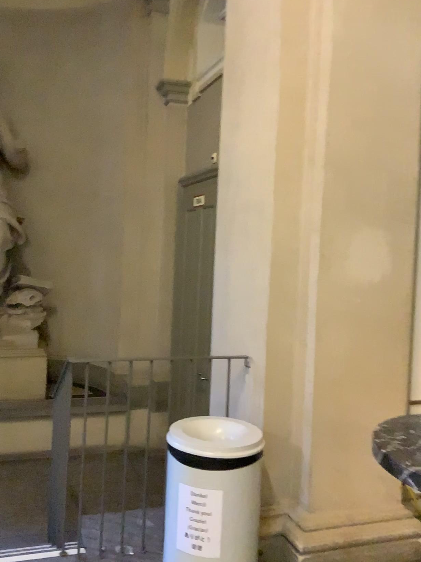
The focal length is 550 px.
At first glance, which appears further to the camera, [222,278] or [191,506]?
[222,278]

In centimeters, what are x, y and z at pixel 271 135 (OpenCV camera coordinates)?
(32, -76, 283)

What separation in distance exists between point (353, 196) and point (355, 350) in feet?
2.54

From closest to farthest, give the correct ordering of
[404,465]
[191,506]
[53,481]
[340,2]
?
[404,465]
[191,506]
[340,2]
[53,481]

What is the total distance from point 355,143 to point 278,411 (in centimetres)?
143

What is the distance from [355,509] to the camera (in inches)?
112

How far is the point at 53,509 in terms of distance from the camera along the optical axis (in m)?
3.34

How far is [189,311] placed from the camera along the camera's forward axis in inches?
189

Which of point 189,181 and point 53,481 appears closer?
point 53,481

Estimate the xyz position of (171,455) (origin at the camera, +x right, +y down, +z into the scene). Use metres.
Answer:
(-0.18, 0.79, 2.51)

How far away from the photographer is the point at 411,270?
9.64ft

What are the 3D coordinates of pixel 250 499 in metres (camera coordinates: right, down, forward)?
(0.18, 0.97, 2.49)

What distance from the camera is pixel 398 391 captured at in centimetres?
293

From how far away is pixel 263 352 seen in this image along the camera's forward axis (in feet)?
9.60

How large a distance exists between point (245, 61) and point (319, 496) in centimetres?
241

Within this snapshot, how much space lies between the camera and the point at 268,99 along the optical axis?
2863 millimetres

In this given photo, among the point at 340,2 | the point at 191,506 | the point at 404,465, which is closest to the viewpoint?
the point at 404,465

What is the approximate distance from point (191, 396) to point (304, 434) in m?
2.08

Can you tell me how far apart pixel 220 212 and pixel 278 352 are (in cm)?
100

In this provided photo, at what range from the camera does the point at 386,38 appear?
8.98 feet

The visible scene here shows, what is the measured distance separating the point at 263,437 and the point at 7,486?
2730 millimetres

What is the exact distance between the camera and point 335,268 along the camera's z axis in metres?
2.73
